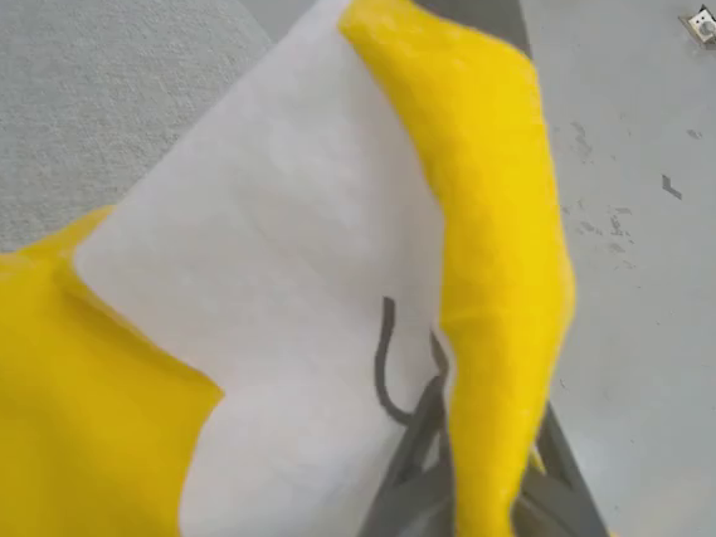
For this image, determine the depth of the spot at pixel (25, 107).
Roughly 24.6cm from the viewpoint.
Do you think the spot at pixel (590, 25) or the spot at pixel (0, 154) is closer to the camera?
Looks like the spot at pixel (0, 154).
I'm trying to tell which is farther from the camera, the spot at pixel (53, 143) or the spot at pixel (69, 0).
It's the spot at pixel (69, 0).
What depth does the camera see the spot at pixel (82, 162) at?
The depth is 24.2cm.
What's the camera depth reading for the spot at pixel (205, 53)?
Depth: 31.1cm.
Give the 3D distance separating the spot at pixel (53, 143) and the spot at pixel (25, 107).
They're about 1.7cm apart.
